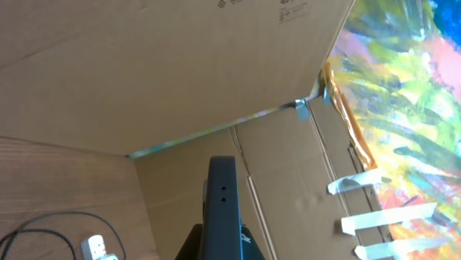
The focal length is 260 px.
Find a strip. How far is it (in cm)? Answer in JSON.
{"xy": [393, 216], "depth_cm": 94.0}
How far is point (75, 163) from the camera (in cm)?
73.7
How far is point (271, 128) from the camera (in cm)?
103.7
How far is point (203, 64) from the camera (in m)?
0.528
